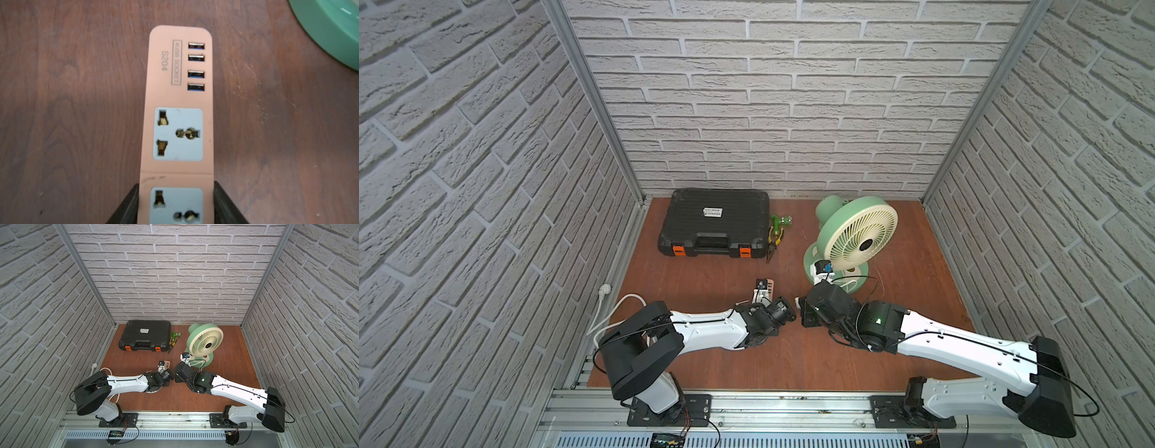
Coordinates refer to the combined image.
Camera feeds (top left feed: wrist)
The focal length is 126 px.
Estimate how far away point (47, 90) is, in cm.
11.6
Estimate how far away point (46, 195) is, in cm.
10.4
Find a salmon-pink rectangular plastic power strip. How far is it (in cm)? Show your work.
Location: (178, 93)
Edges: (143, 124), (213, 124)
Size in the image = 213 - 143 = 70 px
Physical size ≈ 4.2 cm
Depth = focal length * physical size / size in the image = 126 * 4.2 / 70 = 7.6 cm
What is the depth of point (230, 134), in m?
0.12
